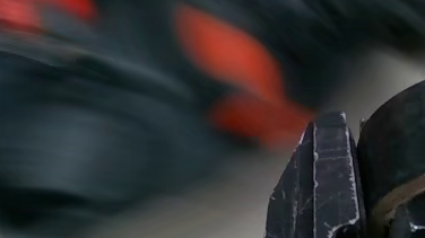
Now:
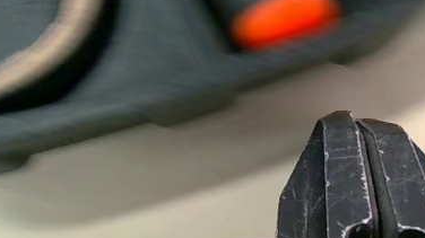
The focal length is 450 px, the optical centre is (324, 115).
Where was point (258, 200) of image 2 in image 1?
out of view
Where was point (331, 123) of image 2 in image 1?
on the gripper
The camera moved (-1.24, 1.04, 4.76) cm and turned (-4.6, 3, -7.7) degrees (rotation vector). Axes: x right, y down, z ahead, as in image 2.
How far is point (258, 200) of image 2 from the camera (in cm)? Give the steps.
Same point in image 1: out of view, so can't triangulate
Depth by eye ≈ 10.3 cm
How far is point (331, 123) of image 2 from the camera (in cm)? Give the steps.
Same point in image 1: it moves with the camera, so can't triangulate
Depth by eye ≈ 8.9 cm
